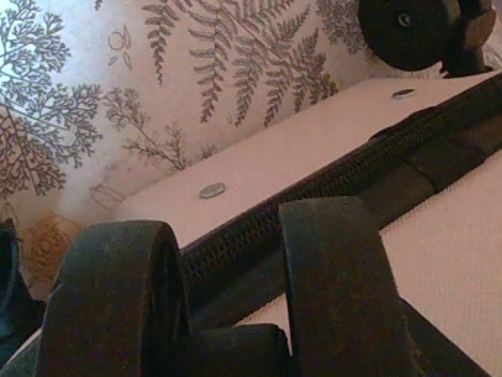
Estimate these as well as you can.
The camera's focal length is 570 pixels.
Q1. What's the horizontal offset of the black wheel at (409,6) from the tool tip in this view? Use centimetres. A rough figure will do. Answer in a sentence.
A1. The side offset from the fingertips to the black wheel at (409,6) works out to 9 centimetres right.

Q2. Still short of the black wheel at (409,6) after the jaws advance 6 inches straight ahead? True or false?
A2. True.

